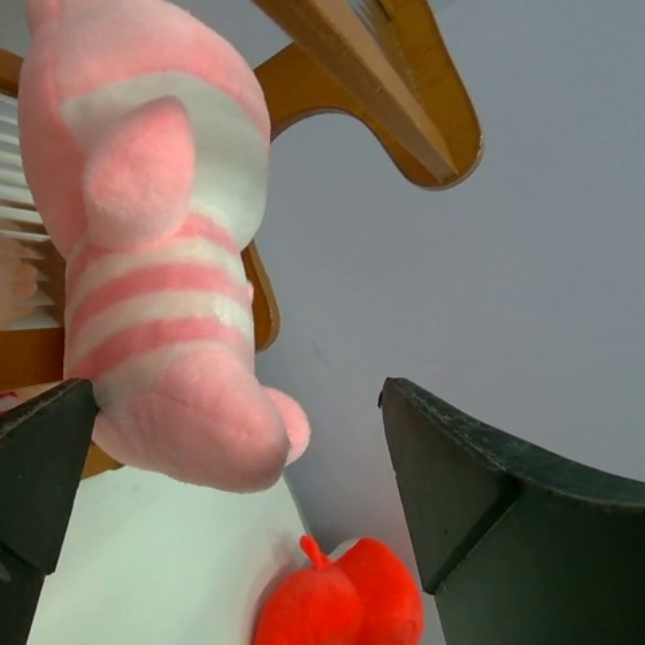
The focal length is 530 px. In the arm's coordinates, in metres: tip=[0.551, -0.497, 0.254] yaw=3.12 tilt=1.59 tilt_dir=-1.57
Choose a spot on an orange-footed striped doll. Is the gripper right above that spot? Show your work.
Orange-footed striped doll: at (144, 117)
Going straight down, the gripper lands at: (237, 387)
Offset right in the image ≈ -0.060 m
Offset up in the image ≈ 0.046 m
Image right, in the arm's axes = (cos(yaw), sin(yaw)) = (cos(3.12), sin(3.12)) = (-1.000, 0.022)
Image up, in the arm's axes = (-sin(yaw), cos(yaw)) = (-0.022, -1.000)
Move = offset right × image right + offset up × image up = -0.060 × (-1.000, 0.022) + 0.046 × (-0.022, -1.000) = (0.059, -0.047) m
Goal = tip + move = (0.551, -0.497) + (0.059, -0.047) = (0.610, -0.544) m
Length of the move = √(0.059² + (-0.047)²) = 0.075 m
Lined up (within 0.02 m)? 0.075 ≥ 0.02, so no
